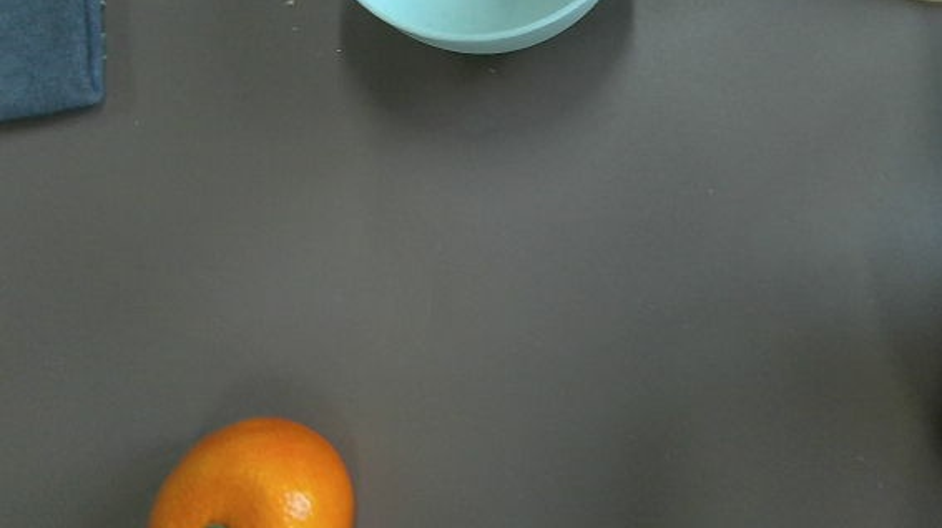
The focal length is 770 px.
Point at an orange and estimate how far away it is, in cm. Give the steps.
Position in the image: (253, 515)
Endpoints: (152, 513), (354, 513)
Size in the image = 354 − 152 = 202 px
Physical size ≈ 7.2 cm
Distance = focal length × physical size ÷ size in the image = 770 × 7.2 ÷ 202 = 27.4 cm
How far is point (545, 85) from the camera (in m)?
0.347
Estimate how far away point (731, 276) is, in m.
0.322
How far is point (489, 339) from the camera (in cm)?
32.8
